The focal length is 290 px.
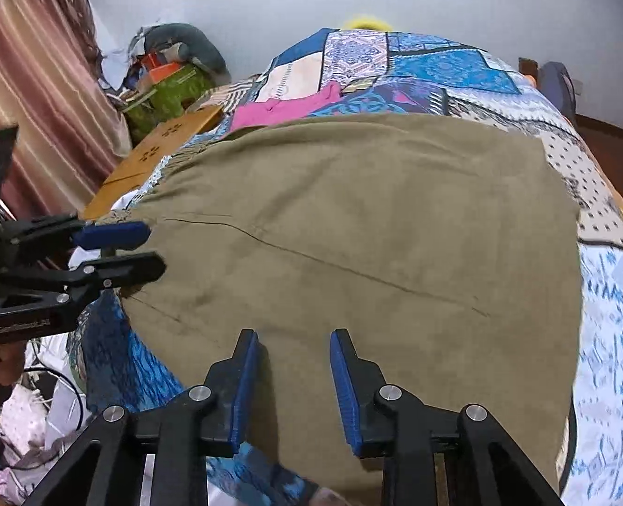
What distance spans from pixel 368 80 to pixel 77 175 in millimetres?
1616

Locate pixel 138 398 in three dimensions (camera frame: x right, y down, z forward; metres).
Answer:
(-0.099, 0.084, 0.129)

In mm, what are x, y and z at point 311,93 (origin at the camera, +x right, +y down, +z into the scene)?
(5, -372, 600)

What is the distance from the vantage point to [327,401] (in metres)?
0.104

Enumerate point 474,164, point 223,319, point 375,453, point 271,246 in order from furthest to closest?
point 474,164 > point 271,246 > point 223,319 > point 375,453

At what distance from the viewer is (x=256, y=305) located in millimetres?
137

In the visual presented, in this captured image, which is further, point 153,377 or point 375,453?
point 153,377

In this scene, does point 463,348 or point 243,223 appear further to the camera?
point 243,223

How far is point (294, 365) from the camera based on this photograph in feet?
0.383

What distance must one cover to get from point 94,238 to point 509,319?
259mm

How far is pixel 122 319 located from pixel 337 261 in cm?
13.9

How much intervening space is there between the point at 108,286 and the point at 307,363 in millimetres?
117

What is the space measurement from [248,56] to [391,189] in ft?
5.759

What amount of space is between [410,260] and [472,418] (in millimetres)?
88

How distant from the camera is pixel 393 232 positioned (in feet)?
0.492

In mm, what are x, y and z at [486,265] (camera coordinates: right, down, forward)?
(93, 5, 133)

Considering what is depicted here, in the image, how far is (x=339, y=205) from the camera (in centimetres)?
16.5

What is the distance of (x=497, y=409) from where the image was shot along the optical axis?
0.091m

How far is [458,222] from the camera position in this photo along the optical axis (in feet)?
0.492

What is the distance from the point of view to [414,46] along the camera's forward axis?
1.838 ft

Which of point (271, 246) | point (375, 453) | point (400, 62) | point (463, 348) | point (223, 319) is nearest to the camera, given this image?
point (375, 453)

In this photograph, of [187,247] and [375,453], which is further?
[187,247]

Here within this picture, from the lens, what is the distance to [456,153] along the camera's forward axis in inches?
8.03
